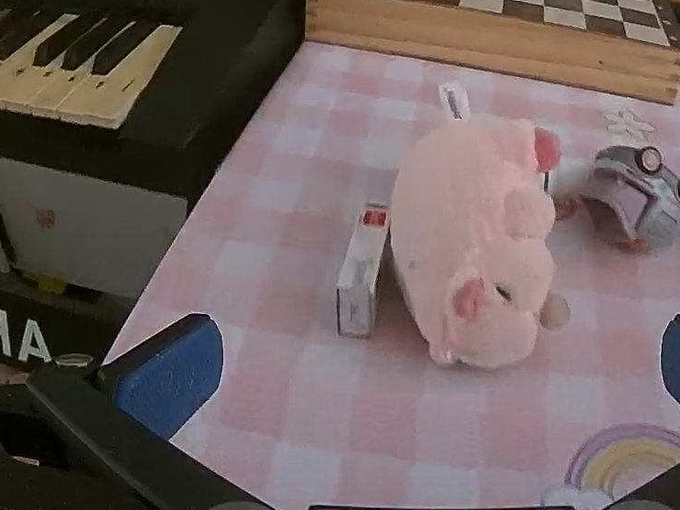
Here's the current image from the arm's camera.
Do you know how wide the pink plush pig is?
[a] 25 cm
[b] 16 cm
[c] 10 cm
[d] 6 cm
[d] 6 cm
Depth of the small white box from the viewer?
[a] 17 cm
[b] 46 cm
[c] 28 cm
[c] 28 cm
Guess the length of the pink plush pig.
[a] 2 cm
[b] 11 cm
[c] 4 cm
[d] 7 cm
[b] 11 cm
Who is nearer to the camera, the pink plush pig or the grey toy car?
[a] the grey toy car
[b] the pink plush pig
[b] the pink plush pig
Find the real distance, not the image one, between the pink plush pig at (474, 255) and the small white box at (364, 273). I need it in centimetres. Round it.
5 cm
